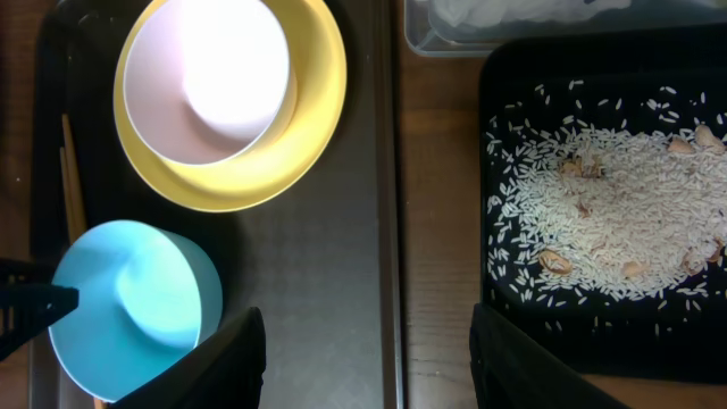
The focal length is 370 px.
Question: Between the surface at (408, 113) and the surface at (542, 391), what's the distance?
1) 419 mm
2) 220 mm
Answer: 2

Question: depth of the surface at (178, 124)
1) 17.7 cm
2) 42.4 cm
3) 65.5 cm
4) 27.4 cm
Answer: 4

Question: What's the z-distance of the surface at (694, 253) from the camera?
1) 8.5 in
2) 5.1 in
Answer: 1

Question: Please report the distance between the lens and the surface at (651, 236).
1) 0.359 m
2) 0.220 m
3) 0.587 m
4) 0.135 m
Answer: 2

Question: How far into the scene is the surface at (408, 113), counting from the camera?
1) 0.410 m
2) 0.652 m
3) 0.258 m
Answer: 3

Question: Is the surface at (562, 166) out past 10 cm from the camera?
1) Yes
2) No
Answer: 1

